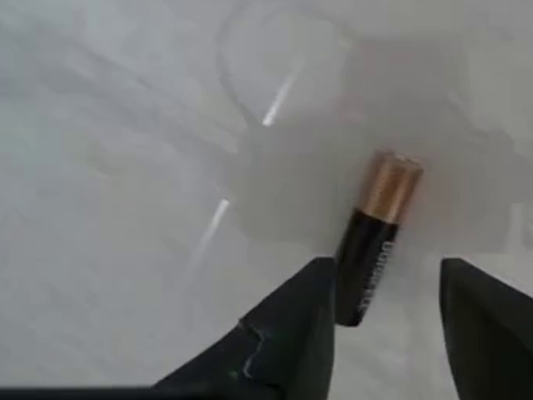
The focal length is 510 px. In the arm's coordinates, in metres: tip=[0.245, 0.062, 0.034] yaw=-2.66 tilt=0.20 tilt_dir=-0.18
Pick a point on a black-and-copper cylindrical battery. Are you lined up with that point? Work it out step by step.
Black-and-copper cylindrical battery: pixel (395, 170)
Where the gripper would land: (400, 226)
Error right in the picture ≈ -0.002 m
Error up in the picture ≈ 0.015 m
Picture right, in the arm's axes = (cos(yaw), sin(yaw)) = (cos(-2.66), sin(-2.66)) = (-0.886, -0.463)
Picture up, in the arm's axes = (-sin(yaw), cos(yaw)) = (0.463, -0.886)
Move = error right × picture right + error up × picture up = -0.002 × (-0.886, -0.463) + 0.015 × (0.463, -0.886) = (0.009, -0.012) m
Goal = tip + move = (0.245, 0.062) + (0.009, -0.012) = (0.254, 0.050) m
Length of the move = √(0.009² + (-0.012)²) = 0.015 m
Lined up (within 0.02 m)? 0.015 < 0.02, so yes
